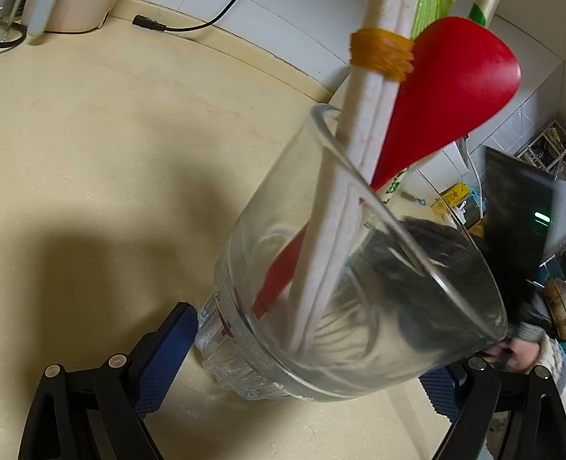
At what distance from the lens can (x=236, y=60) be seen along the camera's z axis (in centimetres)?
45.5

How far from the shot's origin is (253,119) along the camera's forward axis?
377 millimetres

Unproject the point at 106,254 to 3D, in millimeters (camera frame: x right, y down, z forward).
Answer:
(-113, 15, 142)

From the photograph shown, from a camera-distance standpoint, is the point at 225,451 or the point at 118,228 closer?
the point at 225,451

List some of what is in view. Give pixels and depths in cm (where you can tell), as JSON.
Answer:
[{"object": "clear glass tumbler", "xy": [346, 287]}, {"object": "red plastic spoon", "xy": [444, 95]}, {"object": "beige countertop", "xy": [90, 159], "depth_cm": 17.1}]

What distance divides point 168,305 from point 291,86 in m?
0.564

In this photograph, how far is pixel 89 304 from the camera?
0.385 ft

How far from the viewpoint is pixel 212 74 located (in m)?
0.404

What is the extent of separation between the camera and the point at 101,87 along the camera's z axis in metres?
0.223

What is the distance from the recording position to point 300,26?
428mm

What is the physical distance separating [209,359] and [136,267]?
0.074 m

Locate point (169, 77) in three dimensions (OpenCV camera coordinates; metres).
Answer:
(-0.168, -0.225, 0.318)

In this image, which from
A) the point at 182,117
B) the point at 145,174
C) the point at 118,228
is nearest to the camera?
the point at 118,228

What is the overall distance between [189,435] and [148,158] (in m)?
0.216

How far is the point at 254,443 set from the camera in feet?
0.390

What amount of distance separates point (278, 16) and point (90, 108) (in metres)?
0.400

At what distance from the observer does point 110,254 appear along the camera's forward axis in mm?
144

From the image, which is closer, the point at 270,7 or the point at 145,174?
the point at 145,174
